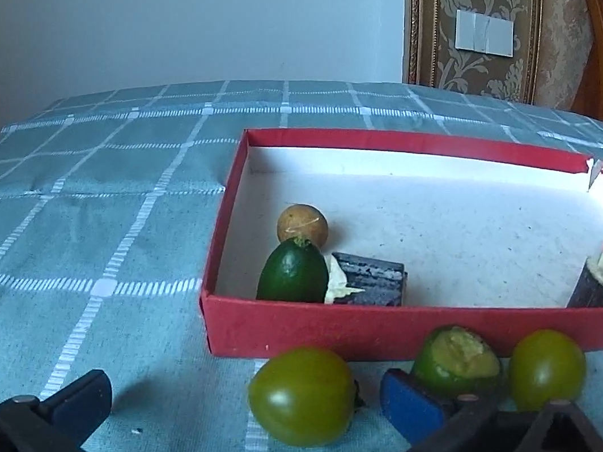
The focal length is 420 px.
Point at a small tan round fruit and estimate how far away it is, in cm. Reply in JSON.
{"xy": [302, 223], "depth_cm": 20.9}
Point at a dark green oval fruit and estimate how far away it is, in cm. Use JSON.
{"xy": [293, 275], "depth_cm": 16.4}
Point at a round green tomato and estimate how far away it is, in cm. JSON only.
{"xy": [302, 396], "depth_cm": 12.2}
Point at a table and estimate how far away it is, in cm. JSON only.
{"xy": [21, 229], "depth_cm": 26.3}
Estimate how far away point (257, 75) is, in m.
0.763
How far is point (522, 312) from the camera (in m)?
0.134
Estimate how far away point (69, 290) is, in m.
0.208
